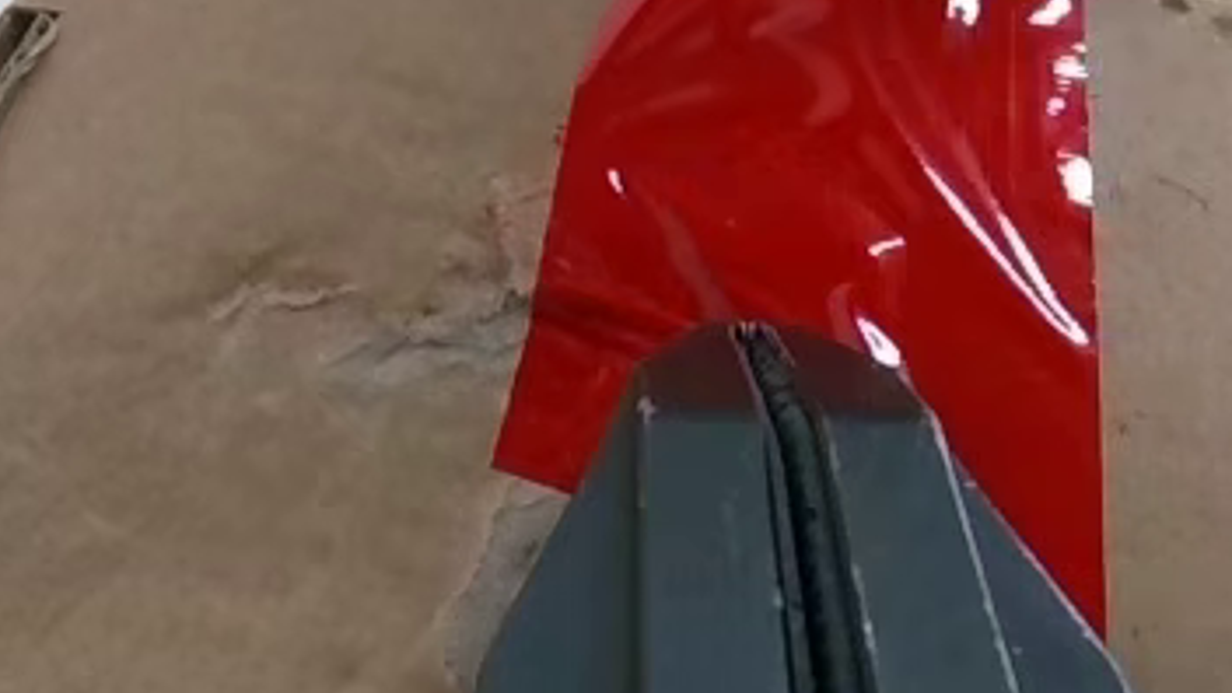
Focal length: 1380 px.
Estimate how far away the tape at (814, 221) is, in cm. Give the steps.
Real span ≈ 5.0 cm
Edge pixels: (562, 157), (1098, 294)
Span in pixels = √((1098 − 562)² + (294 − 157)²) = 553 px
Depth = focal length × real span / span in pixels = 1380 × 5.0 / 553 = 12.5 cm
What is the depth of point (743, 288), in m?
0.116
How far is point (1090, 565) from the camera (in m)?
0.108
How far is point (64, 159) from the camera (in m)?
0.128
